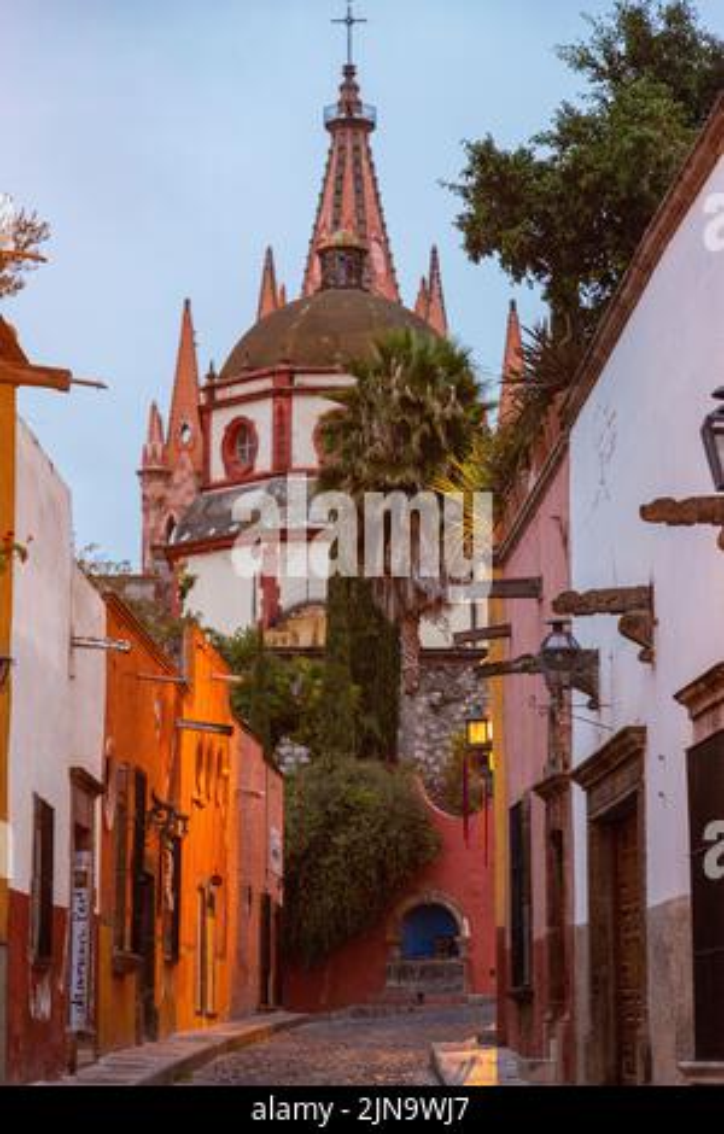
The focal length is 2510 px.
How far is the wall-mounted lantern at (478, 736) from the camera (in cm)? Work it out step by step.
Edge pixels: (479, 717), (479, 751)
Physical size ≈ 36.5 cm
Apparent size = 751 - 717 = 34 px
Distance = focal length · physical size / apparent size = 2510 · 36.5 / 34 = 2694.6 cm
